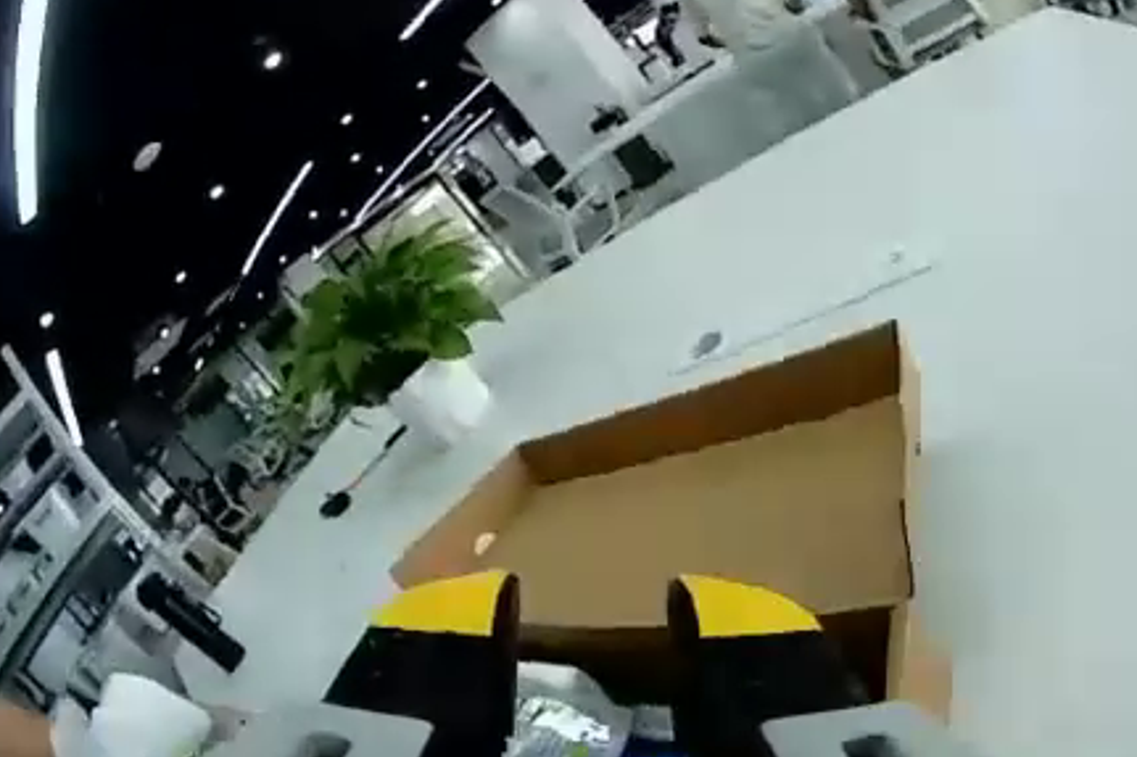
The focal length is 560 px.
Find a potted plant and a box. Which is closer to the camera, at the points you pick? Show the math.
Potted plant: pixel (381, 333), depth ≈ 74.1 cm
Box: pixel (768, 476), depth ≈ 28.2 cm
Compare the depths: 28.2 < 74.1
Closer: box
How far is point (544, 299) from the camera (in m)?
1.078
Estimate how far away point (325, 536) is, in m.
0.758
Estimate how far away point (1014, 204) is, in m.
0.377
